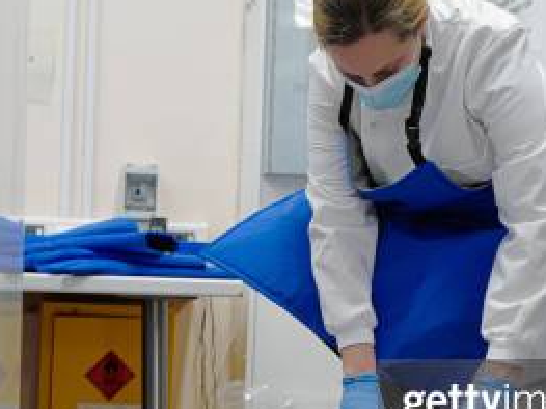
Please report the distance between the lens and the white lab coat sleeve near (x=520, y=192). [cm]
186.1 centimetres or so.
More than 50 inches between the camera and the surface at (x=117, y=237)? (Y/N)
Y
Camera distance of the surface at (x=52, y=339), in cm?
Its depth is about 280.1 centimetres.
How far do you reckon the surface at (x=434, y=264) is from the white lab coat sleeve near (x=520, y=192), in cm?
roughly 21.7 centimetres
